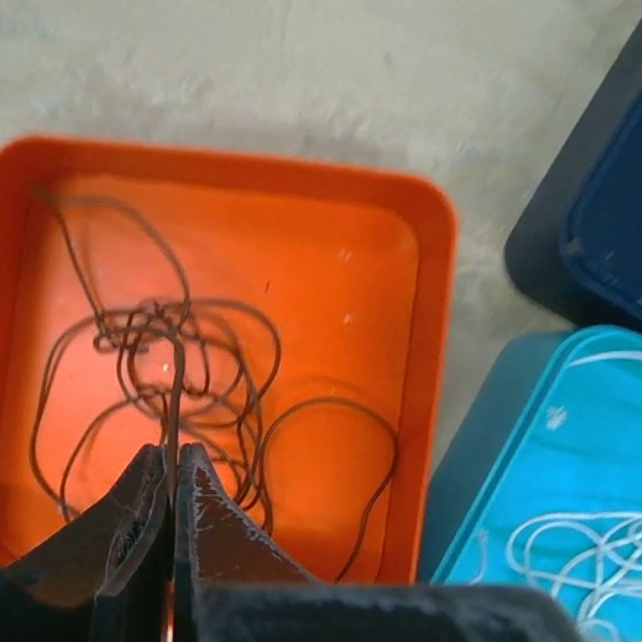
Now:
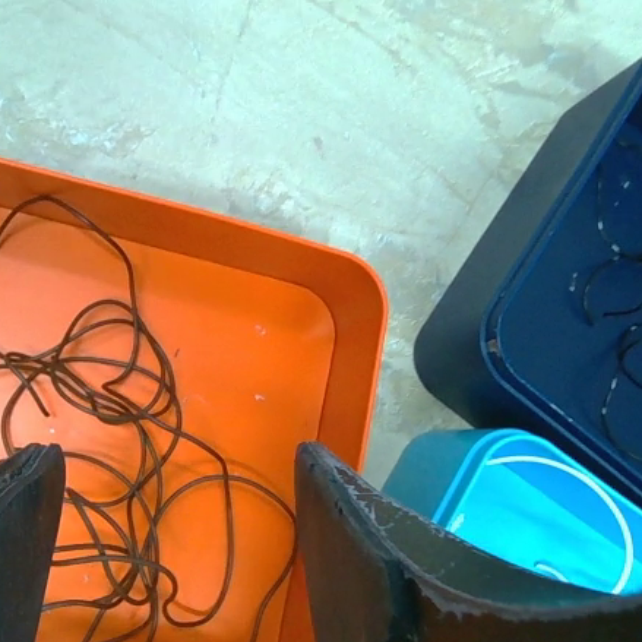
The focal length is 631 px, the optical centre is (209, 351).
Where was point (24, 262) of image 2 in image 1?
[121, 223]
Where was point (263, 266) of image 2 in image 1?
[340, 195]
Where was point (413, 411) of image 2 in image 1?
[506, 316]
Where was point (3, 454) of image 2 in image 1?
[127, 390]
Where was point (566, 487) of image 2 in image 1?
out of view
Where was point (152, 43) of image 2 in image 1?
out of view
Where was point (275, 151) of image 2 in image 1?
[345, 76]
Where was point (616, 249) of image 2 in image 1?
out of view
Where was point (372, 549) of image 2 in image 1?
on the gripper
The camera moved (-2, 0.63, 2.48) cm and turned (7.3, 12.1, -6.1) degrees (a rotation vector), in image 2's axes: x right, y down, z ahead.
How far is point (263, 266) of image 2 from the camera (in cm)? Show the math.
In image 1: (340, 195)
Lens distortion: small
With the camera's turn undone = (340, 195) rotated by (-7.3, -12.1, 6.1) degrees = (215, 288)
Disparity in x = 215 - 263 = -48 px
Pixels from centre = 215 - 209 = 6 px
Depth = (focal length * move right - pixels from centre * move ahead) / disparity = (631 * (-2) - 6 * 2.48) / (-48) = (-1262 - 14.88) / (-48) = -1276.88 / (-48) = 26.6 cm
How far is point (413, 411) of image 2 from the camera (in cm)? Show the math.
In image 1: (506, 316)
Lens distortion: small
With the camera's turn undone = (506, 316) rotated by (-7.3, -12.1, 6.1) degrees = (355, 419)
Disparity in x = 355 - 413 = -58 px
Pixels from centre = 355 - 209 = 146 px
Depth = (focal length * move right - pixels from centre * move ahead) / disparity = (631 * (-2) - 146 * 2.48) / (-58) = (-1262 - 362.08) / (-58) = -1624.08 / (-58) = 28.0 cm
